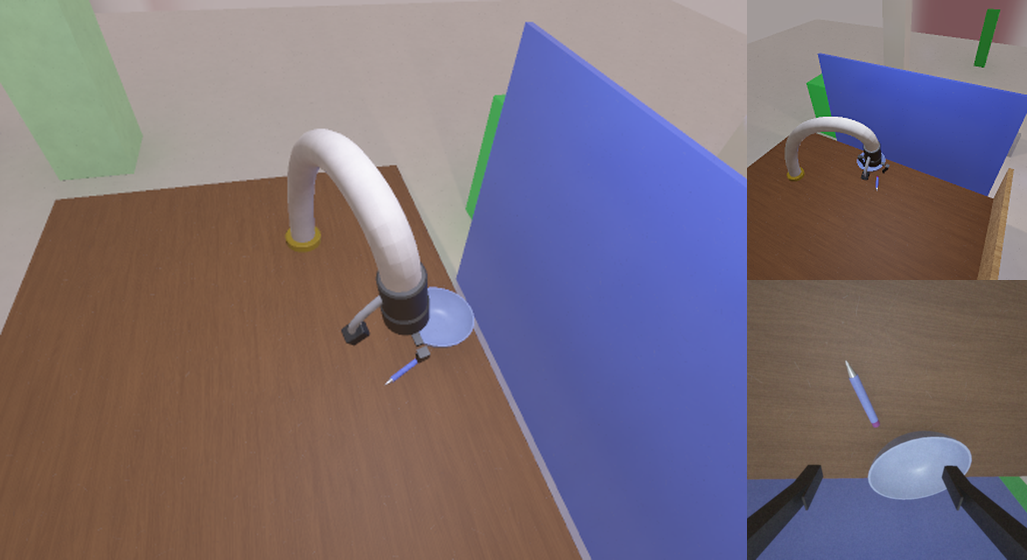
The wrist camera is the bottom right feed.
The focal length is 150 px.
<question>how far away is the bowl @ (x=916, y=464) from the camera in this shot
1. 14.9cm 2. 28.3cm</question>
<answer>2. 28.3cm</answer>
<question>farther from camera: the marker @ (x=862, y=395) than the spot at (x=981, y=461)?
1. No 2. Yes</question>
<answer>1. No</answer>
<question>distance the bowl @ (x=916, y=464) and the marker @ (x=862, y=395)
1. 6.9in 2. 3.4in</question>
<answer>1. 6.9in</answer>
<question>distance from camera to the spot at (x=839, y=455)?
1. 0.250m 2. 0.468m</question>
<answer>1. 0.250m</answer>
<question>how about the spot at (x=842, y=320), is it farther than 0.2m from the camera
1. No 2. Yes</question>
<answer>1. No</answer>
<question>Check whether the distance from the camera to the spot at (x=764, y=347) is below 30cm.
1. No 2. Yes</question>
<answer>2. Yes</answer>
